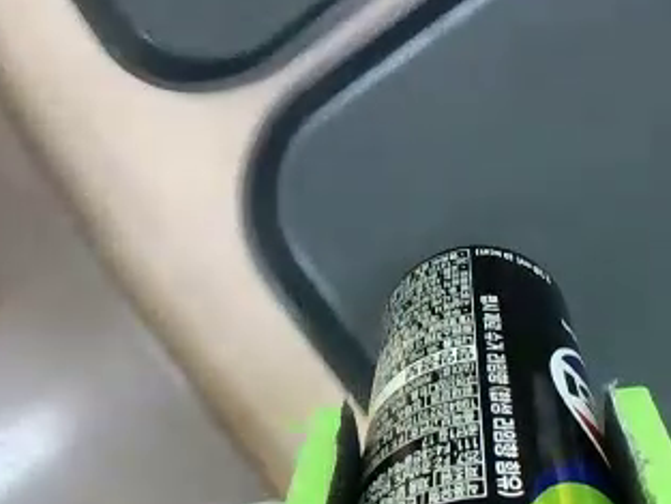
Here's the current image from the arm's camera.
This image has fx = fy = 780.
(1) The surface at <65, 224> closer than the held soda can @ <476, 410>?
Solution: no
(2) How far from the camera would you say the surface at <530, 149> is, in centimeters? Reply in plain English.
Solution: The surface at <530, 149> lies at roughly 29.8 cm from the camera.
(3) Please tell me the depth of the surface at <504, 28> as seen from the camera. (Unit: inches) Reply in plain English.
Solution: In this image, the depth of the surface at <504, 28> is roughly 11.5 in.
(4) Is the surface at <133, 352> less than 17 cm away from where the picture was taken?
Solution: no
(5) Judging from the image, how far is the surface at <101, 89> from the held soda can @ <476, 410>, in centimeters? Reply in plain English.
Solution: The held soda can @ <476, 410> lies at a distance from the surface at <101, 89> of about 25.2 cm.
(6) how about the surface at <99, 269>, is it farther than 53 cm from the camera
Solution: no
